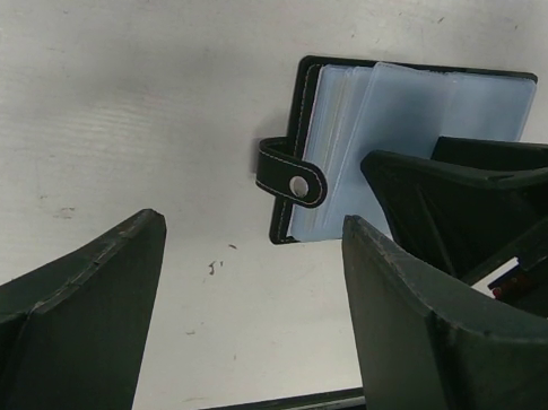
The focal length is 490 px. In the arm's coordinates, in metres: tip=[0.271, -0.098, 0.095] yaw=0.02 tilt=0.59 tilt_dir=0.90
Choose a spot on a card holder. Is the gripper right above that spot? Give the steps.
Card holder: at (292, 179)
Spot straight below the gripper: (181, 128)
Error right in the picture ≈ 0.044 m
Error up in the picture ≈ -0.021 m
Picture right, in the arm's axes = (cos(yaw), sin(yaw)) = (cos(0.02), sin(0.02)) = (1.000, 0.020)
Picture up, in the arm's axes = (-sin(yaw), cos(yaw)) = (-0.020, 1.000)
Move = error right · picture right + error up · picture up = 0.044 · (1.000, 0.020) + (-0.021) · (-0.020, 1.000) = (0.044, -0.020) m
Target = tip + move = (0.271, -0.098) + (0.044, -0.020) = (0.315, -0.118) m
Length of the move = √(0.044² + (-0.020)²) = 0.048 m
Lined up (within 0.02 m)? 0.048 ≥ 0.02, so no
